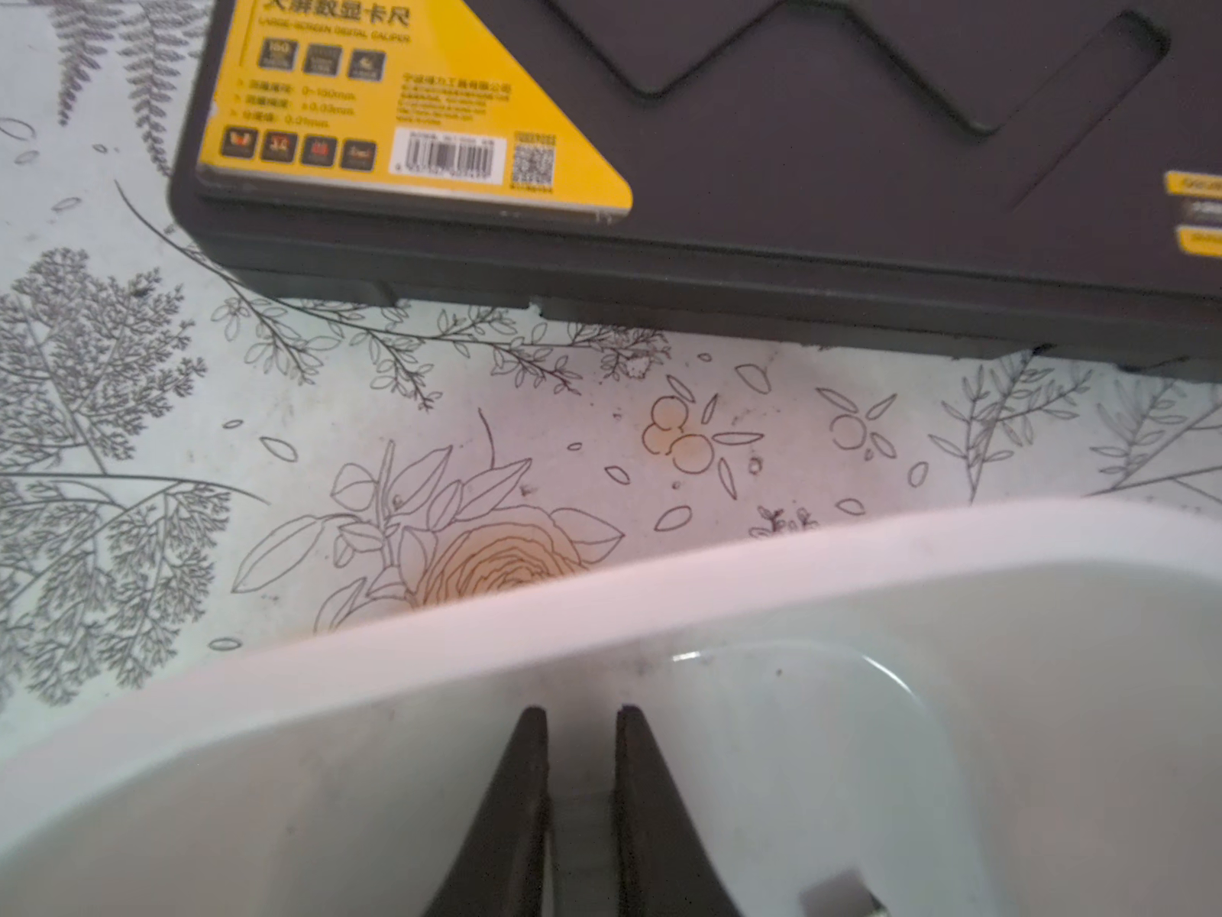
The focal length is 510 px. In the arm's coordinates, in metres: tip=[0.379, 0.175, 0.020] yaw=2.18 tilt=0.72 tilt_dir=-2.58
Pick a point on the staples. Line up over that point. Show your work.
Staples: pixel (582, 833)
Spot straight below the gripper: (575, 733)
Error right in the image ≈ 0.001 m
Error up in the image ≈ -0.014 m
Image right, in the arm's axes = (cos(yaw), sin(yaw)) = (cos(2.18), sin(2.18)) = (-0.572, 0.820)
Image up, in the arm's axes = (-sin(yaw), cos(yaw)) = (-0.820, -0.572)
Move = error right * image right + error up * image up = 0.001 * (-0.572, 0.820) + (-0.014) * (-0.820, -0.572) = (0.011, 0.009) m
Goal = tip + move = (0.379, 0.175) + (0.011, 0.009) = (0.390, 0.184) m
Length of the move = sqrt(0.011^2 + 0.009^2) = 0.014 m
Lined up before moving (within 0.02 m)? 0.014 < 0.02, so yes
